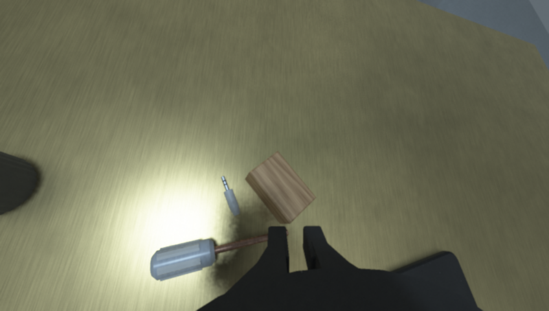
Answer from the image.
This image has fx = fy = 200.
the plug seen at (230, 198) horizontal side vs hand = left
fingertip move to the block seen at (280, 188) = left by 0 inches, up by 0 inches and forward by 3 inches
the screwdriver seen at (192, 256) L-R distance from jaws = left by 3 inches
